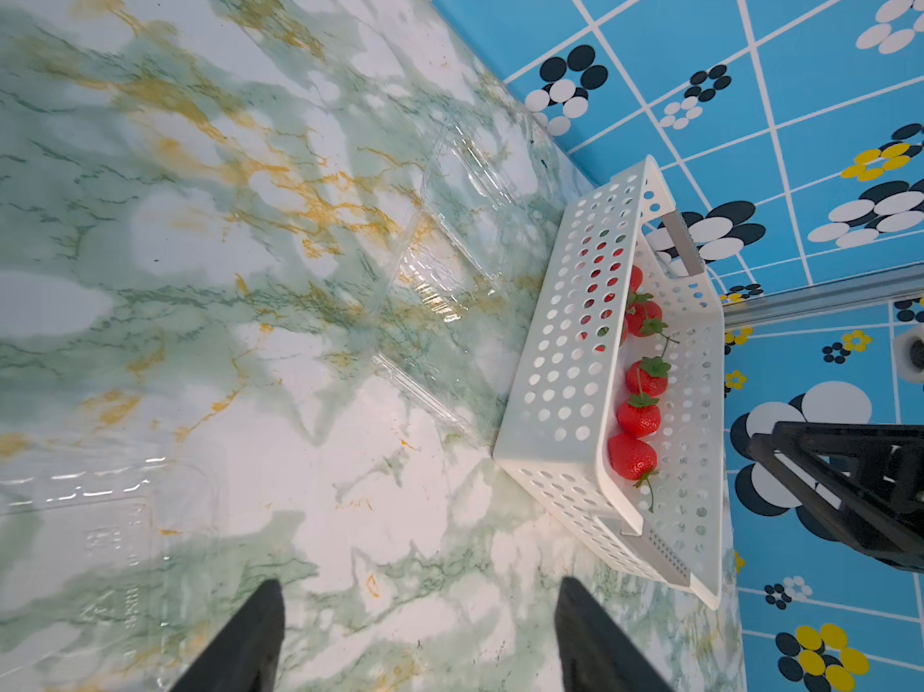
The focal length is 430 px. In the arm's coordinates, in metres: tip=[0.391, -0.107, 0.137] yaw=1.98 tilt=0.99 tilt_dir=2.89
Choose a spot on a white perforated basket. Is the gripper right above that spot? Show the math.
White perforated basket: at (552, 467)
Where the gripper would land: (215, 544)
Gap right in the image: about 0.174 m
Gap up in the image: about 0.030 m
Image right, in the arm's axes = (cos(yaw), sin(yaw)) = (cos(1.98), sin(1.98)) = (-0.398, 0.917)
Image up, in the arm's axes = (-sin(yaw), cos(yaw)) = (-0.917, -0.398)
Move = gap right * image right + gap up * image up = 0.174 * (-0.398, 0.917) + 0.030 * (-0.917, -0.398) = (-0.097, 0.148) m
Goal = tip + move = (0.391, -0.107) + (-0.097, 0.148) = (0.294, 0.041) m
Length of the move = sqrt((-0.097)^2 + 0.148^2) = 0.177 m
Lined up (within 0.02 m)? 0.177 >= 0.02, so no
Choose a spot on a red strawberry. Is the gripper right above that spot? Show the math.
Red strawberry: at (633, 456)
Where the gripper would land: (215, 544)
Gap right in the image: about 0.355 m
Gap up in the image: about 0.041 m
Image right, in the arm's axes = (cos(yaw), sin(yaw)) = (cos(1.98), sin(1.98)) = (-0.398, 0.917)
Image up, in the arm's axes = (-sin(yaw), cos(yaw)) = (-0.917, -0.398)
Move = gap right * image right + gap up * image up = 0.355 * (-0.398, 0.917) + 0.041 * (-0.917, -0.398) = (-0.179, 0.309) m
Goal = tip + move = (0.391, -0.107) + (-0.179, 0.309) = (0.212, 0.202) m
Length of the move = sqrt((-0.179)^2 + 0.309^2) = 0.357 m
Lined up (within 0.02 m)? 0.357 >= 0.02, so no
